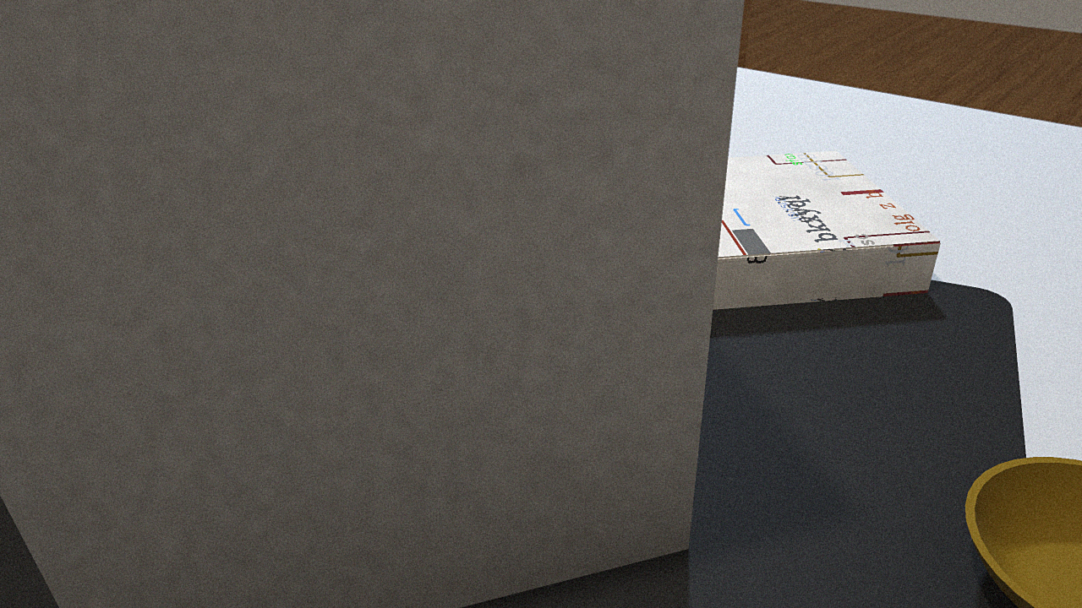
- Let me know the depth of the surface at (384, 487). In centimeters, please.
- 24.2 centimeters.
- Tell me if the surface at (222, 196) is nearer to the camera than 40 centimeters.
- Yes.
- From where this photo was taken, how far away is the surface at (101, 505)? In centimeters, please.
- 21.7 centimeters.
